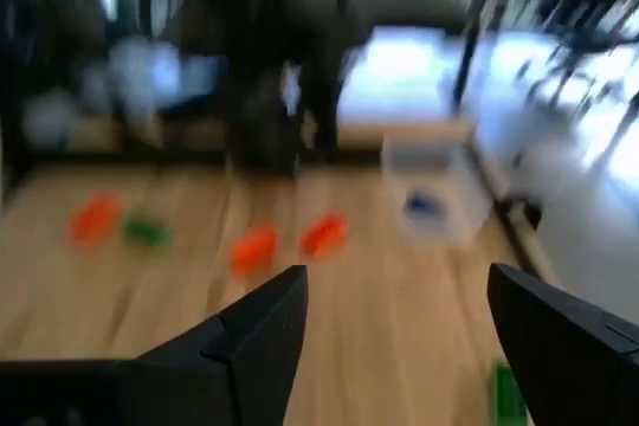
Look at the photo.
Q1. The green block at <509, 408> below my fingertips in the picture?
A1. yes

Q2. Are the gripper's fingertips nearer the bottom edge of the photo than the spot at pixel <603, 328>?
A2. no

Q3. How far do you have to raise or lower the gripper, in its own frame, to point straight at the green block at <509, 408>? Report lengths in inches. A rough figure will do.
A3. down: 10

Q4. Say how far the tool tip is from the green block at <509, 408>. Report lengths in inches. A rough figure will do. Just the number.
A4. 14

